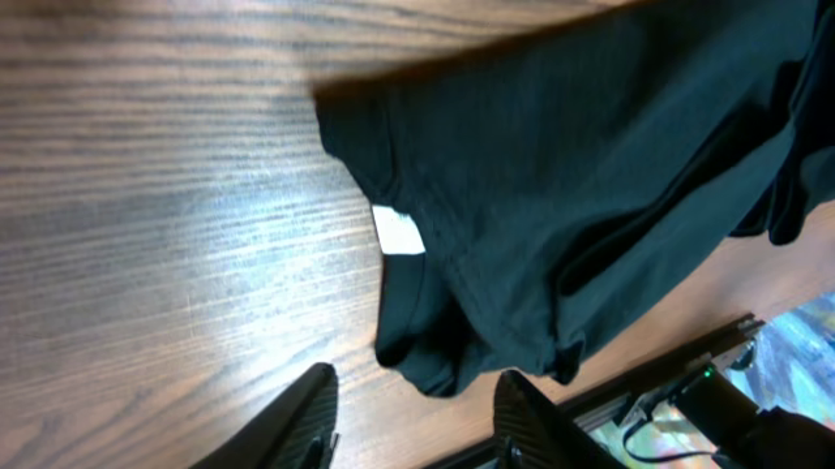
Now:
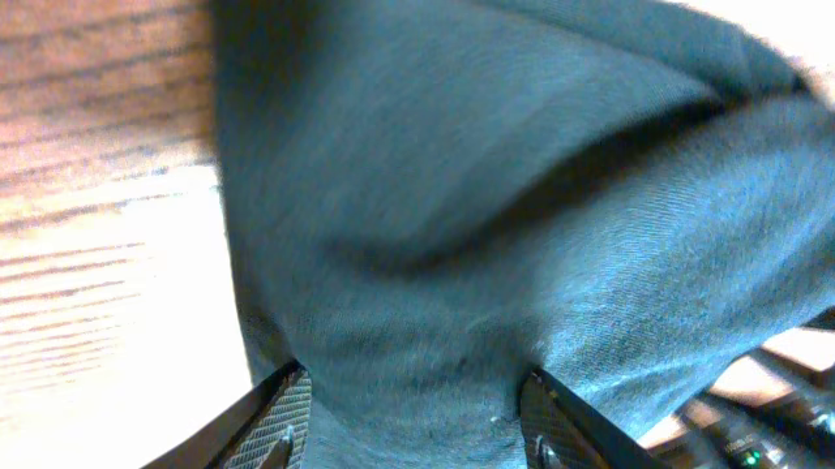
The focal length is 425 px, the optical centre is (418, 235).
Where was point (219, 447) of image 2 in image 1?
on the gripper
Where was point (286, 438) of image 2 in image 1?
on the gripper
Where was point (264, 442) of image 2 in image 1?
on the gripper
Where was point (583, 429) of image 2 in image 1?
on the gripper
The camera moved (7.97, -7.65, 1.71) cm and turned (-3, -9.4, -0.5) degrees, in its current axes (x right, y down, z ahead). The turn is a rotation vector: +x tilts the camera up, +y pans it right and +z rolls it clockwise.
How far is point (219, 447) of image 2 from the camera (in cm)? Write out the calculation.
Match in image 1: it moves with the camera, so can't triangulate
Depth ≈ 5.8 cm
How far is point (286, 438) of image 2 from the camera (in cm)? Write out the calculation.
Match in image 1: it moves with the camera, so can't triangulate
Depth ≈ 8.1 cm
